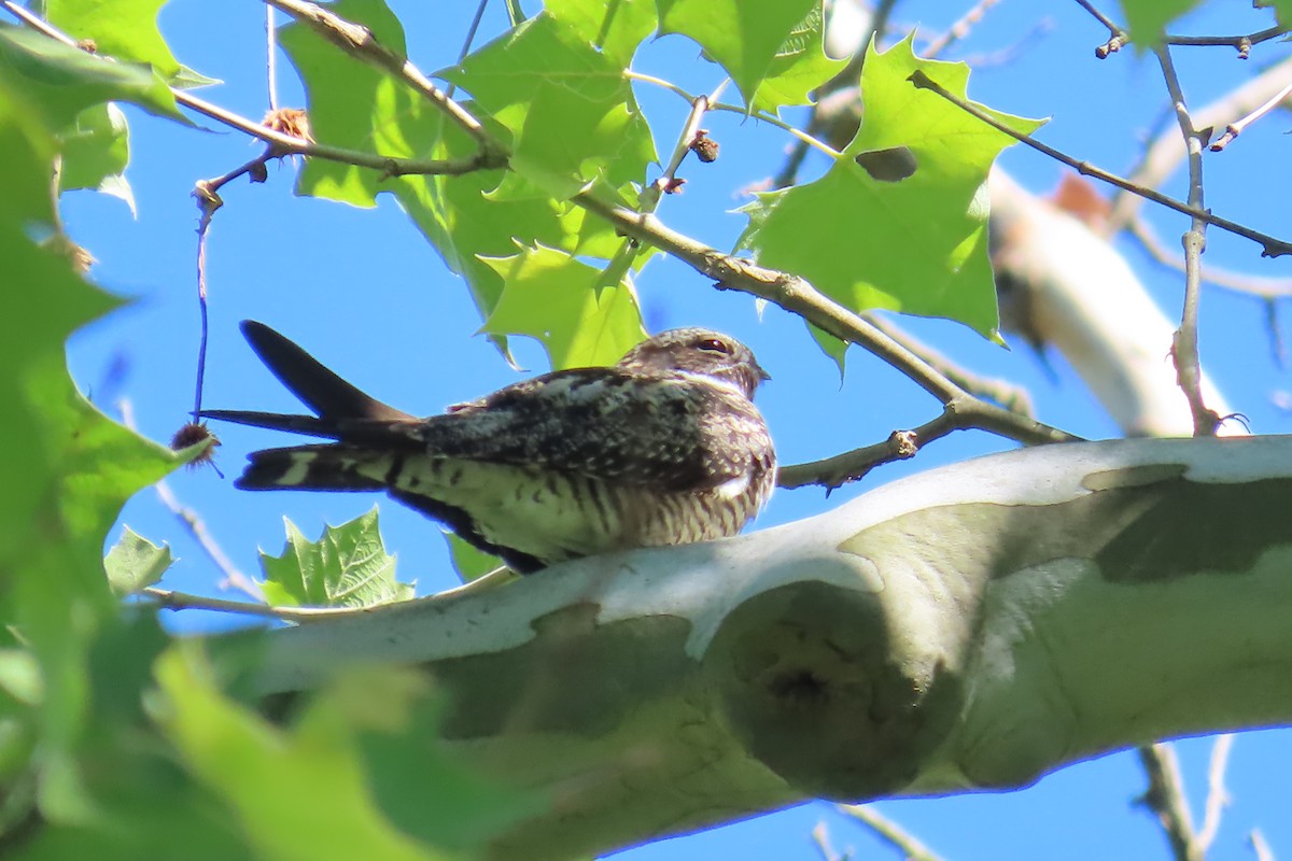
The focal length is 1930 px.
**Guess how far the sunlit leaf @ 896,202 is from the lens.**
0.711 m.

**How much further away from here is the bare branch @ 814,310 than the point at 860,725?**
The bare branch @ 814,310 sits 0.162 m further back.

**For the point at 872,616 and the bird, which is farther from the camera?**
The more distant is the bird.

